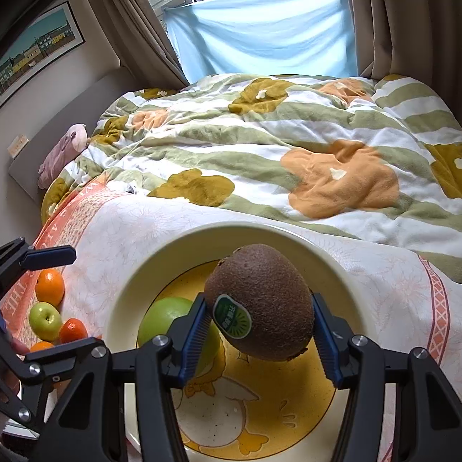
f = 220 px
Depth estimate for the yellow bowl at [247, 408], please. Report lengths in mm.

117 mm

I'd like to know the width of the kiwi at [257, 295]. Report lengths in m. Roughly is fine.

0.05 m

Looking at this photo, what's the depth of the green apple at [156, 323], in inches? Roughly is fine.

5 in

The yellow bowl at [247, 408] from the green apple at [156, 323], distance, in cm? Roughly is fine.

8 cm

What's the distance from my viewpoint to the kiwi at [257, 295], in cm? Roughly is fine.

9 cm

